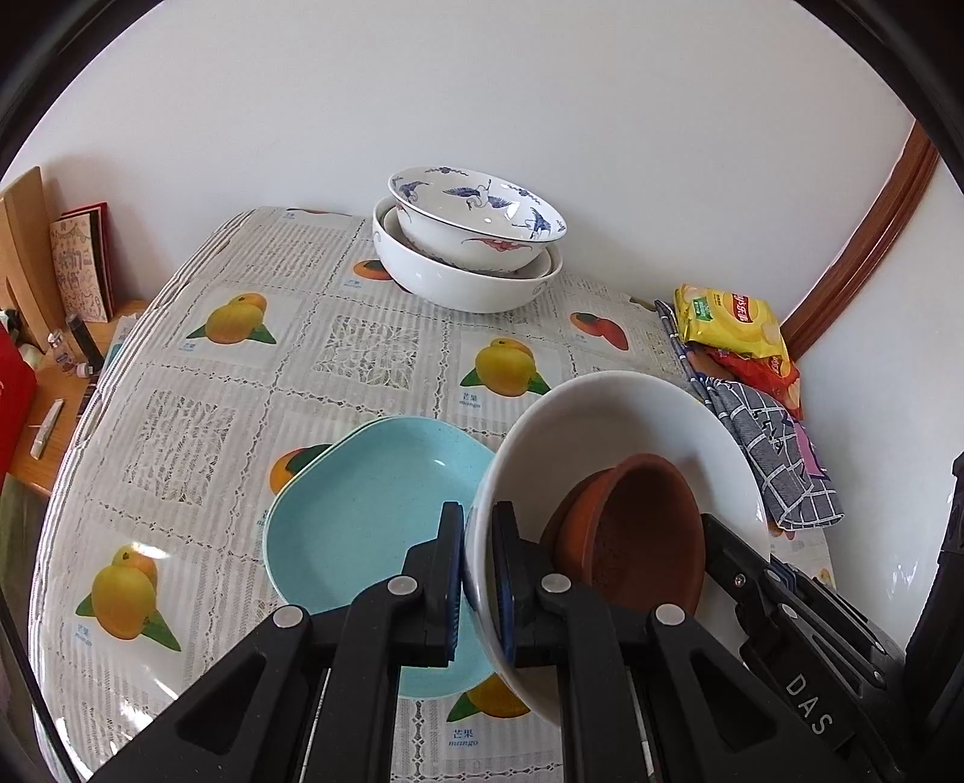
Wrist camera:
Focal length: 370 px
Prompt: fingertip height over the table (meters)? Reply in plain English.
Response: The tool tip's height over the table is 0.101 m.

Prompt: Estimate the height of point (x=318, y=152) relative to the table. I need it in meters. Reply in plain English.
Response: Relative to the table, the height of point (x=318, y=152) is 0.082 m.

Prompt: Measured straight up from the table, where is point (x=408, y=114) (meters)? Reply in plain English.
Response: Point (x=408, y=114) is 0.147 m above the table.

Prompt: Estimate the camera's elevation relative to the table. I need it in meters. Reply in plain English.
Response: The camera is 0.221 m above the table.

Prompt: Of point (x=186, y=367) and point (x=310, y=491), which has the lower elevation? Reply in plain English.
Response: Of point (x=186, y=367) and point (x=310, y=491), point (x=186, y=367) is lower.

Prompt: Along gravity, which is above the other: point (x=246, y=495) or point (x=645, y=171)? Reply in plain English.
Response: The one that's higher is point (x=645, y=171).

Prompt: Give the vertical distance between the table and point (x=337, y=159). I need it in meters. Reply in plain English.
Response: Relative to the table, the height of point (x=337, y=159) is 0.074 m.

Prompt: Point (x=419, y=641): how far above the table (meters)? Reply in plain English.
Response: Relative to the table, the height of point (x=419, y=641) is 0.142 m.

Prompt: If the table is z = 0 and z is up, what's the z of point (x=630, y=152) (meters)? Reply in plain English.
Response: Measured up from the table, point (x=630, y=152) is at 0.195 m.

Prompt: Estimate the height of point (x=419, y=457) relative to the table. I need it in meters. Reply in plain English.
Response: Measured up from the table, point (x=419, y=457) is at 0.016 m.

